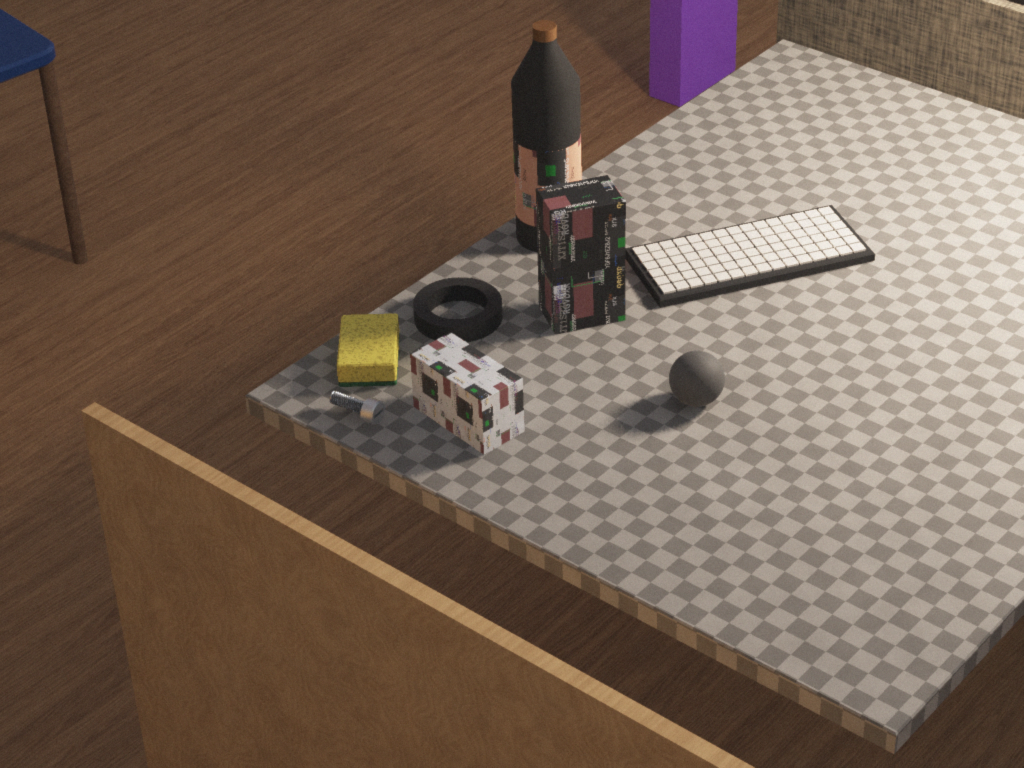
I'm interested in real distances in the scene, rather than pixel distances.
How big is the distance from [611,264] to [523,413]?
9.98 inches

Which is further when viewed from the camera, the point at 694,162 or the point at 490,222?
the point at 490,222

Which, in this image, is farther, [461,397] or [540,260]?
[540,260]

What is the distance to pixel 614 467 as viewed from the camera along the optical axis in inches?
97.07

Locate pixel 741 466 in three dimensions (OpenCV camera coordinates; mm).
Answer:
(263, 95, 2460)

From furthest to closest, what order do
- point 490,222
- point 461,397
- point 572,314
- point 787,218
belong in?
1. point 490,222
2. point 787,218
3. point 572,314
4. point 461,397

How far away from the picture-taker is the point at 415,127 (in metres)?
4.53

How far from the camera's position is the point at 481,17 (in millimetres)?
4926

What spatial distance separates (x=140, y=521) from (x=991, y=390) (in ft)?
3.33

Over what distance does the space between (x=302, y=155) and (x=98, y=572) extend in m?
1.31

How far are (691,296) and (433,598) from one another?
2.435 ft

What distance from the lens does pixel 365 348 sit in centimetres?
261.3

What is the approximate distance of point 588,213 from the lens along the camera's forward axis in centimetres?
259.1

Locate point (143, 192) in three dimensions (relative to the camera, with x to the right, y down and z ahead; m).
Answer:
(-0.747, -0.388, 4.346)

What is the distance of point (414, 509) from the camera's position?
11.526ft

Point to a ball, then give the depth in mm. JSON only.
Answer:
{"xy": [696, 378], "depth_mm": 2510}

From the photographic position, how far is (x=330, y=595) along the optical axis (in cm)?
224.0

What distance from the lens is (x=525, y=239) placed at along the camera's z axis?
9.301 ft
